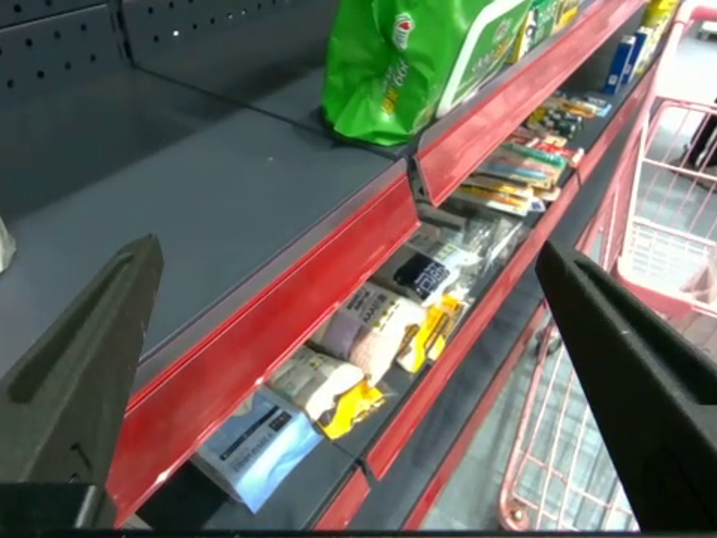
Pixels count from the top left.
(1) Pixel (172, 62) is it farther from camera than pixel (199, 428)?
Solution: Yes.
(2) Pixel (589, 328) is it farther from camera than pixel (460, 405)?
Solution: No.
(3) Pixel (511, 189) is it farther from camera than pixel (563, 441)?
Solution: No.
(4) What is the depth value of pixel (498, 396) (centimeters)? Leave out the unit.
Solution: 121.3
